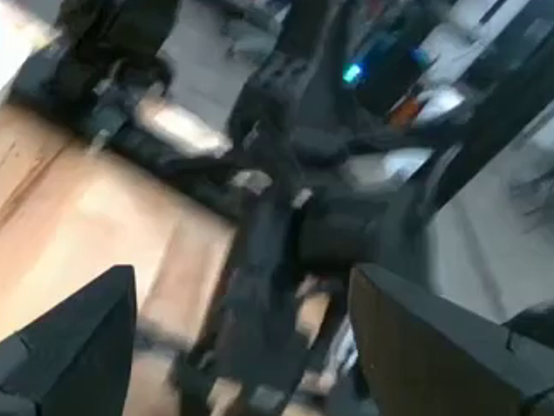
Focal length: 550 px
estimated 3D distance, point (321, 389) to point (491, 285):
3104 mm
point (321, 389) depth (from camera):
509 mm
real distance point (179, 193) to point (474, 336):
535 mm
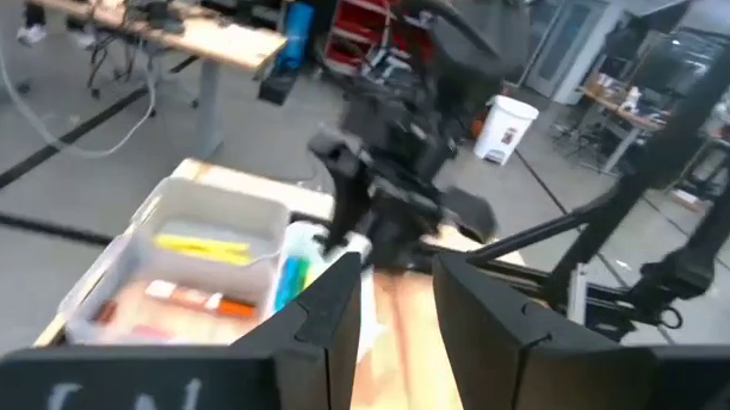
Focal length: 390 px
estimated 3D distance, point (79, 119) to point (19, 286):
1289 mm
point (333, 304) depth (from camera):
74 mm
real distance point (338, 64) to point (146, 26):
2668 mm
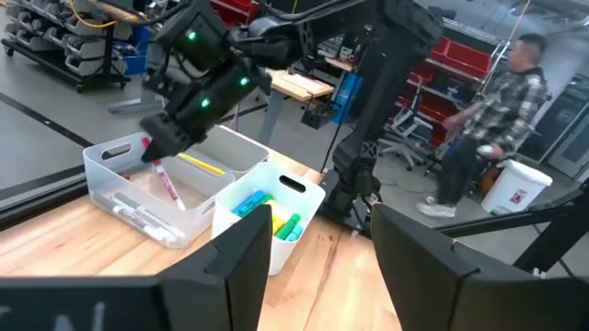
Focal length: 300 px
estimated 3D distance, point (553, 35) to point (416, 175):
2623 mm
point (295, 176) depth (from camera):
584 mm
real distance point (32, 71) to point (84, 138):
1165 mm
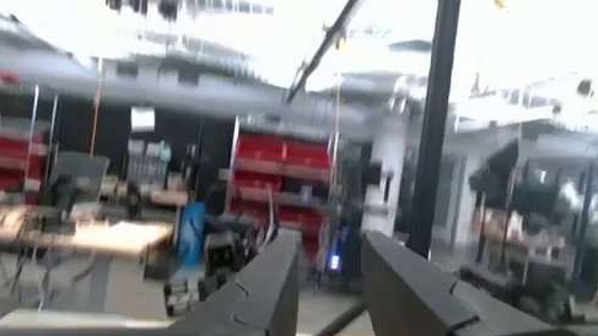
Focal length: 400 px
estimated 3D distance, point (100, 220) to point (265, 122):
2631 mm
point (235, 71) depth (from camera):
4727 mm
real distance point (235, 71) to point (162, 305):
2777 mm
